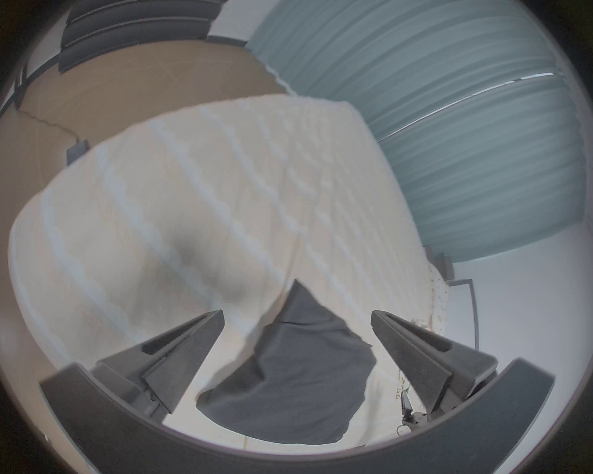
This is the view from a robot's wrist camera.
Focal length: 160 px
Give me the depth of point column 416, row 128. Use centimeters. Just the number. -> 94.9
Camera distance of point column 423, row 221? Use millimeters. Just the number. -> 1438
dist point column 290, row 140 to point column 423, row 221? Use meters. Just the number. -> 1.800
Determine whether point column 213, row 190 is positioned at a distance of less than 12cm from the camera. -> no
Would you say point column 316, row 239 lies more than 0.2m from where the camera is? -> yes
